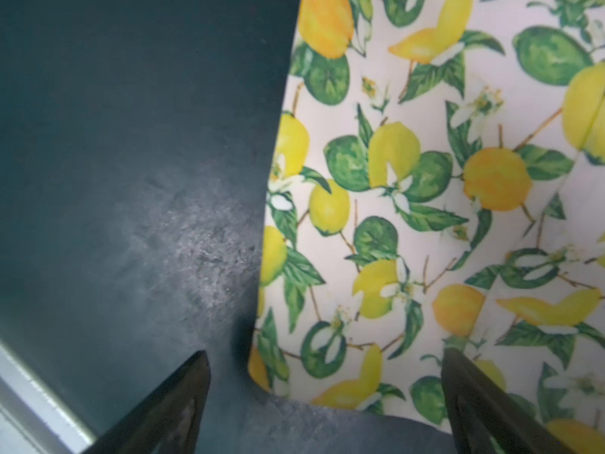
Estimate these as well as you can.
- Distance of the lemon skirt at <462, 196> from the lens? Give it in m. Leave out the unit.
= 0.105
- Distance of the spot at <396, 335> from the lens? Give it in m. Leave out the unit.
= 0.111
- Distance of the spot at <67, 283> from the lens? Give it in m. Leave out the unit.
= 0.121
